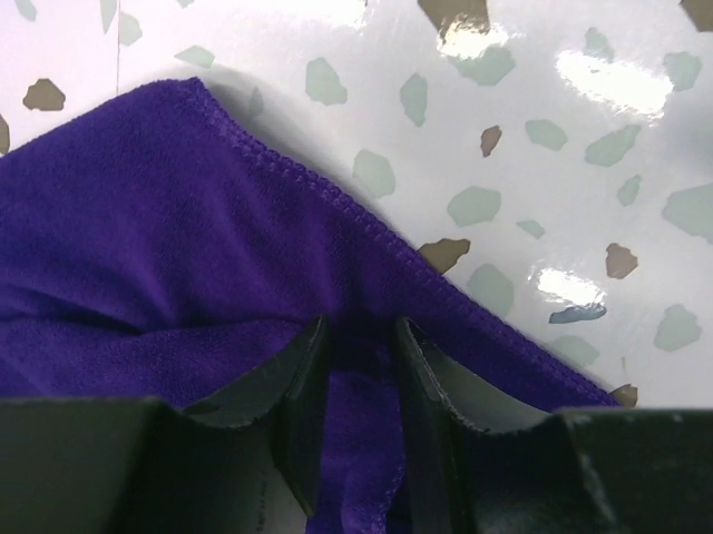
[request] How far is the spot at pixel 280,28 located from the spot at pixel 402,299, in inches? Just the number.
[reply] 3.6
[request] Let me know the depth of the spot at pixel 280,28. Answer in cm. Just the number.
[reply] 12.7
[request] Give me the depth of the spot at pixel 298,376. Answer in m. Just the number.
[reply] 0.092
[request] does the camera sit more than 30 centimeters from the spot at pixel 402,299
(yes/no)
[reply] No.
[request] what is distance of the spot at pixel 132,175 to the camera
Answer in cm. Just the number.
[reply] 14.7
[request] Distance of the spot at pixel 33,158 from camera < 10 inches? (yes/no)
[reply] Yes.
